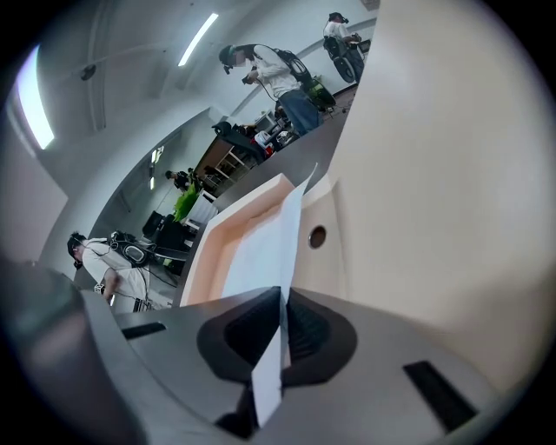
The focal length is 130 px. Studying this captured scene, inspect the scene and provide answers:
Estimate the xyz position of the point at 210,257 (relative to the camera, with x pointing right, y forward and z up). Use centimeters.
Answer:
(-14.3, 23.9, -6.9)

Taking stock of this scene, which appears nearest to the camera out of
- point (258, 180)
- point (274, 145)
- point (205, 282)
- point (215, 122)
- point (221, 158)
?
point (205, 282)

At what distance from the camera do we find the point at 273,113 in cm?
316.4

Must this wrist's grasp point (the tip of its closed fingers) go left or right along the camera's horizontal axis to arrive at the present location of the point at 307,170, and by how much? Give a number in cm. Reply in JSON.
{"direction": "right", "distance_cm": 5.6}

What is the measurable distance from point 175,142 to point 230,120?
273.1 centimetres

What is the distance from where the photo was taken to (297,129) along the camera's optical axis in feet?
4.202

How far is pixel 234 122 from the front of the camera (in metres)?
3.507

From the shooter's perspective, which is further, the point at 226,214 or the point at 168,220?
the point at 168,220

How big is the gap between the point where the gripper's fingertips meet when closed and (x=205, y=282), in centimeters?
18.6

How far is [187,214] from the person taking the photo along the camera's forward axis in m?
0.411

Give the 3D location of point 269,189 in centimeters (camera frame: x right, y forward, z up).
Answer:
(-1.6, 17.2, 4.5)

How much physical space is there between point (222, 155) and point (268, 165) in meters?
5.427

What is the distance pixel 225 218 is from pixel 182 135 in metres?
6.198

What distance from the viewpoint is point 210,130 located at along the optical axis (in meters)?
3.723

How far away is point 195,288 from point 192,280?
0.017 metres

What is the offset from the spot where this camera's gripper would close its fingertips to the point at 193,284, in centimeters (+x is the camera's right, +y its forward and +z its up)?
(-14.9, 8.7, -5.5)

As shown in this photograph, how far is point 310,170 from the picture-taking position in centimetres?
22.9

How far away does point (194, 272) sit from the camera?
0.206 meters

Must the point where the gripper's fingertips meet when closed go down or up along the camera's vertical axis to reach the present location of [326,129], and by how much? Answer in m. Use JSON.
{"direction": "up", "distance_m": 0.292}

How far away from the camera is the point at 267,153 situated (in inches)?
53.54

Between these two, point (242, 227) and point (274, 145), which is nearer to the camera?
point (242, 227)

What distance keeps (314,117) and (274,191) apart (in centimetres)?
142.1

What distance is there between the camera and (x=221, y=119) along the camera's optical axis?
3.239 m

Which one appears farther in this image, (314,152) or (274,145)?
(274,145)

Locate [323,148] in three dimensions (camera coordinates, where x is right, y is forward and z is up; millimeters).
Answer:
(86, 242, 155)

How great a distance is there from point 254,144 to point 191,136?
4703 mm

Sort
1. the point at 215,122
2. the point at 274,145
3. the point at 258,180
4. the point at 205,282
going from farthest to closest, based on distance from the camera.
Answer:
the point at 215,122 → the point at 274,145 → the point at 258,180 → the point at 205,282
